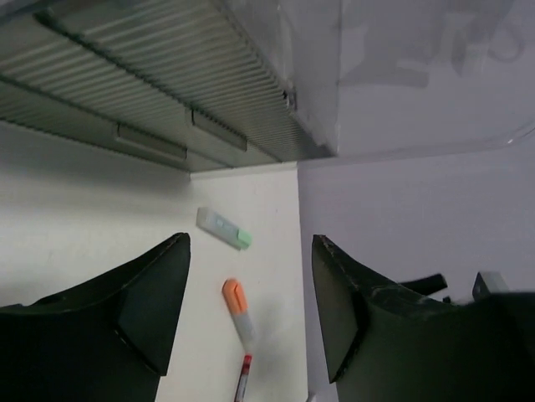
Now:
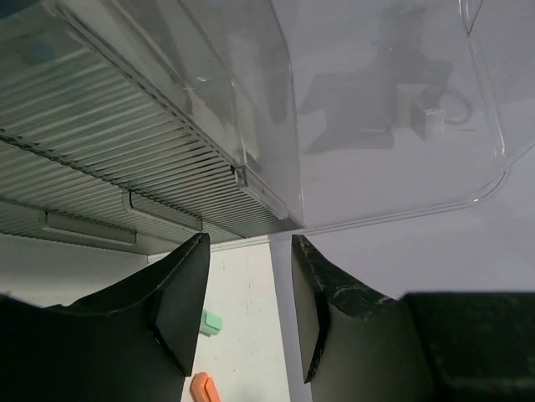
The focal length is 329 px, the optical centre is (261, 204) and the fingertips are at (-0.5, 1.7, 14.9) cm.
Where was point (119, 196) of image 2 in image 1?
[182, 113]
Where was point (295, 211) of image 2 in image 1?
[331, 139]
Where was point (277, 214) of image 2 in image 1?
[316, 141]
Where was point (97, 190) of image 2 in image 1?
[164, 106]
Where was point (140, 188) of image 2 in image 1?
[201, 107]
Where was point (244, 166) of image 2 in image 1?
[296, 92]
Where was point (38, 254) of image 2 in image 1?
[105, 162]
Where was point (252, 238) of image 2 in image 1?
[286, 163]
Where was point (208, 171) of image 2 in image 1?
[262, 94]
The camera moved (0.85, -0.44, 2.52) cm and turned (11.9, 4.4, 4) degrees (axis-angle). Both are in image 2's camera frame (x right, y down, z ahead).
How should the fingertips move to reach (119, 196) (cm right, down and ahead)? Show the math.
Match in image 1: (182, 113)
Lens distortion: small
With the camera's turn undone = (182, 113) rotated by (-11.9, -4.4, -4) degrees = (154, 189)
Parallax in x = 154 − 119 = 35 px
Pixels from centre = 154 − 261 = -107 px
Depth = (focal length × move right − pixels from centre × move ahead) ÷ parallax = (329 × 0.85 − (-107) × 2.52) ÷ 35 = (279.65 − (-269.64)) ÷ 35 = 549.29 ÷ 35 = 15.7 cm
Right of the camera = (x − centre x) × depth ÷ focal length = (119 − 261) × 15.7 ÷ 329 = -6.8 cm
Down from the camera = (y − centre y) × depth ÷ focal length = (196 − 204) × 15.7 ÷ 329 = -0.4 cm
Offset = (right, down, depth) − fingertips = (-6.8, -0.4, 15.7) − (-0.5, 1.7, 14.9) = (-6.3, -2.1, 0.8) cm
Would the fingertips close on that exact spot? no
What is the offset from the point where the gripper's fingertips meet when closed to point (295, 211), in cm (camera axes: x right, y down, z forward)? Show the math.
Match in image 1: (331, 139)
Lens distortion: small
With the camera's turn undone = (331, 139) rotated by (-11.9, -4.4, -4) degrees = (302, 205)
Parallax in x = 302 − 295 = 7 px, too small to triangulate
Estimated depth ≈ 24.2 cm
Right of the camera = (x − centre x) × depth ÷ focal length = (295 − 261) × 24.2 ÷ 329 = 2.5 cm
Down from the camera = (y − centre y) × depth ÷ focal length = (211 − 204) × 24.2 ÷ 329 = 0.5 cm
Offset = (right, down, depth) − fingertips = (2.5, 0.5, 24.2) − (-0.5, 1.7, 14.9) = (3.0, -1.2, 9.3) cm
Would the fingertips close on that exact spot? no
